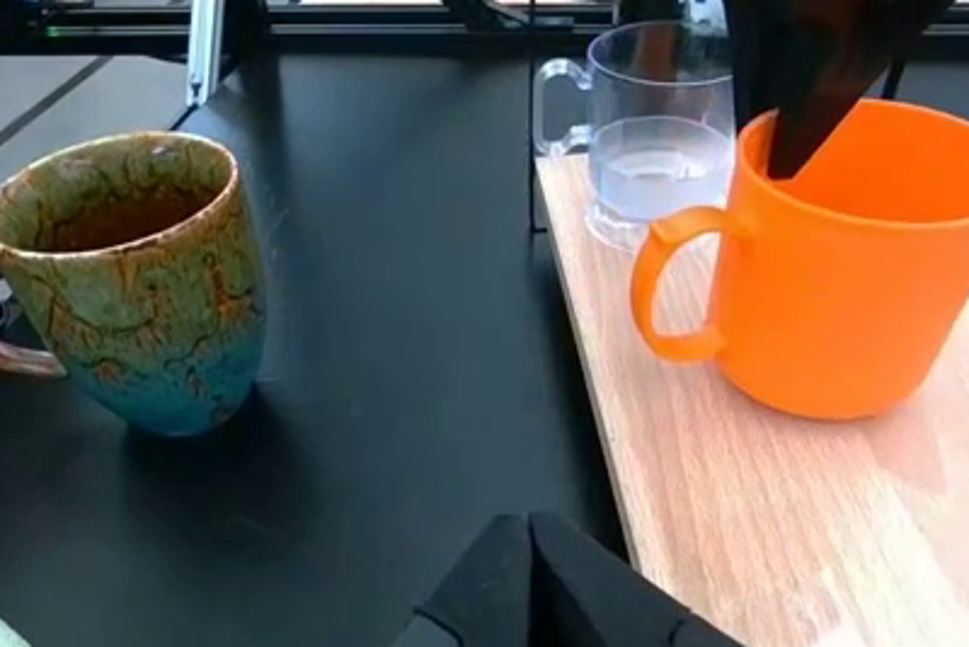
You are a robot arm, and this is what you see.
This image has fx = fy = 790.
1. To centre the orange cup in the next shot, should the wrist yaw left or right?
Right
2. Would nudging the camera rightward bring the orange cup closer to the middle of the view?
Yes
